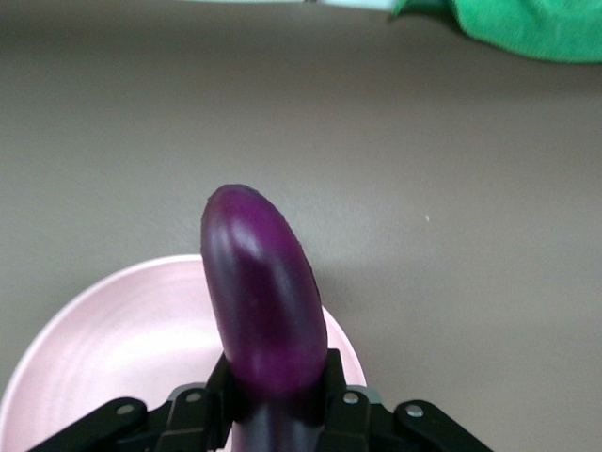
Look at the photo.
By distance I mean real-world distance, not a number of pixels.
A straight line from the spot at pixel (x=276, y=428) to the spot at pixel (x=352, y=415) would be 3 cm long.
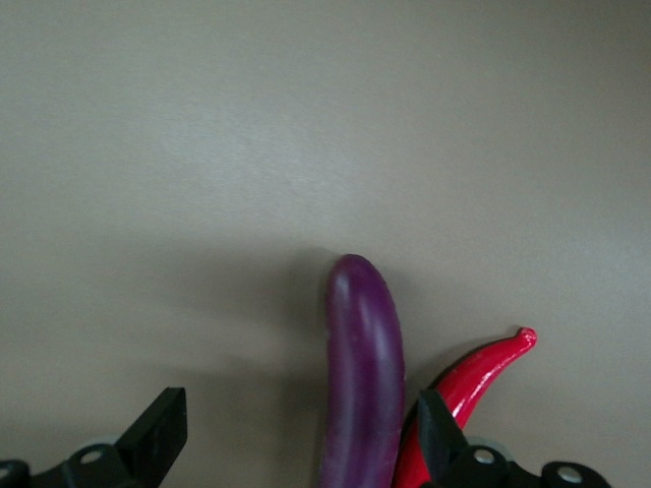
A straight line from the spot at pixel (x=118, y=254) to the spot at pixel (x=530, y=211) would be 23 cm long.
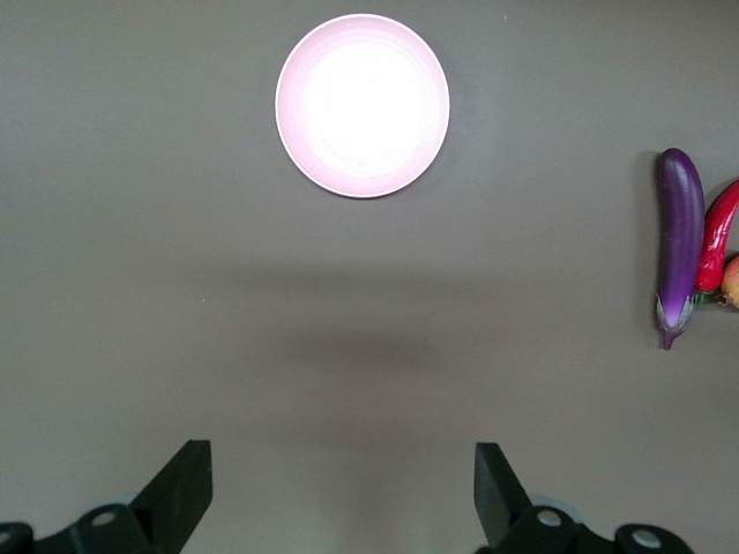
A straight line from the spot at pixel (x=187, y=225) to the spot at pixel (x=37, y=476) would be 43 cm long.
